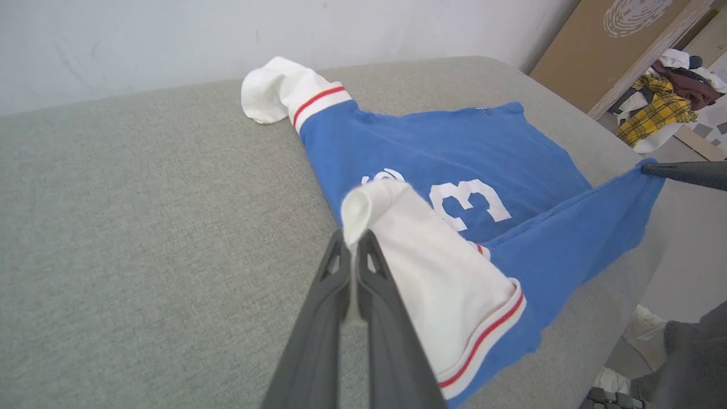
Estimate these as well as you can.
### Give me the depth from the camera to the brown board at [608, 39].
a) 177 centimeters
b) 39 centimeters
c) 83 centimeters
c

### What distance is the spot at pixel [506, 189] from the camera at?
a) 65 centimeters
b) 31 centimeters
b

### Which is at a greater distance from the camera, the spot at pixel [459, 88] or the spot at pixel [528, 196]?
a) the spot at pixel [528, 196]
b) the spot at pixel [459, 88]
b

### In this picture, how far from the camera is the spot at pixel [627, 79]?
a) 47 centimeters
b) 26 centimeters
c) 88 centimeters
c

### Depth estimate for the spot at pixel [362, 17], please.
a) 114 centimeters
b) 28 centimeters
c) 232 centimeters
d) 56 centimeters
d

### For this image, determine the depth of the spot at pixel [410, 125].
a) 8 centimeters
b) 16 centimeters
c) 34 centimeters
c

